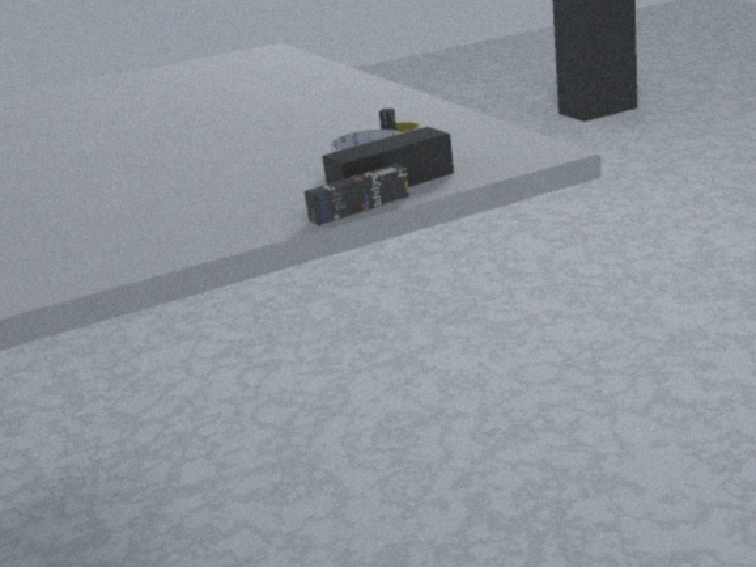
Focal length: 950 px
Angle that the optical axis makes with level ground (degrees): 24 degrees
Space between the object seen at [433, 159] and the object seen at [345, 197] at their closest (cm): 0.8 centimeters
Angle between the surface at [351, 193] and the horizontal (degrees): 90 degrees
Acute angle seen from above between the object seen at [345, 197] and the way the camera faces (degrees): 63 degrees
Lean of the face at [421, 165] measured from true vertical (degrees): 0 degrees
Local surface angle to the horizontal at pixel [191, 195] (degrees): 0 degrees
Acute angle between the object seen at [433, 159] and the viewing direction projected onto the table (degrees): 64 degrees
